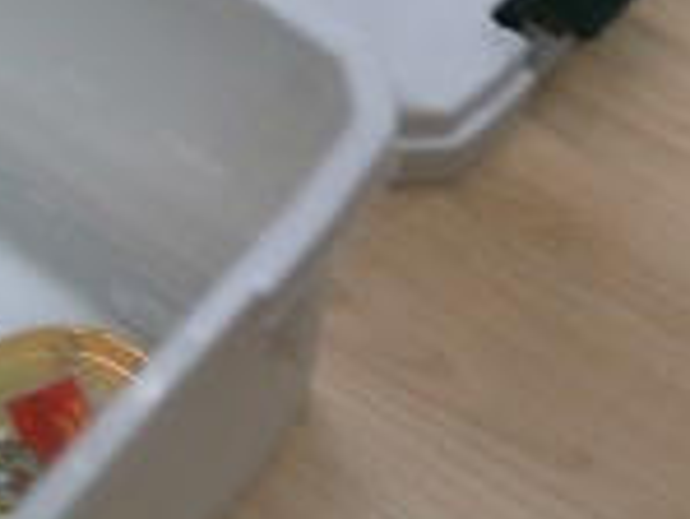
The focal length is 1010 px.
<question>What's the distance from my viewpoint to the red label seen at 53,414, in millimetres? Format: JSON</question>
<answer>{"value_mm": 249}</answer>
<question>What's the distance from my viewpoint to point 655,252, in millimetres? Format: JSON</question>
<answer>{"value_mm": 314}</answer>
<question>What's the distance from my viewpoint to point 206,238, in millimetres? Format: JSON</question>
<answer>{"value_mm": 265}</answer>
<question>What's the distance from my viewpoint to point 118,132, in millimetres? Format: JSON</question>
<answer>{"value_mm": 256}</answer>
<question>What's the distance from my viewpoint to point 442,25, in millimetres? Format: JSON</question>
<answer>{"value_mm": 319}</answer>
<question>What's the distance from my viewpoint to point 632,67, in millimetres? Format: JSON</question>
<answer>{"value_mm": 353}</answer>
